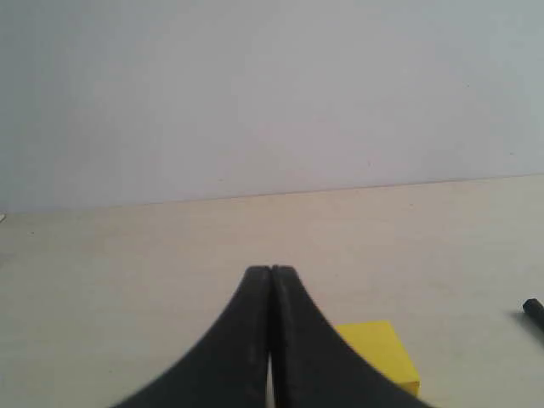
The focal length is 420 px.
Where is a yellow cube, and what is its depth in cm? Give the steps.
Location: (383, 354)
Opposite edges: (358, 323), (420, 385)
Size in the image = √((420 - 358)² + (385 - 323)²) = 88 px
Real size ≈ 6.3 cm
Distance from the camera = focal length · real size / size in the image = 420 · 6.3 / 88 = 30.1 cm
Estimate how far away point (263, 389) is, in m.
0.064
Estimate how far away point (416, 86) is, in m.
0.649
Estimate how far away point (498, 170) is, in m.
0.731
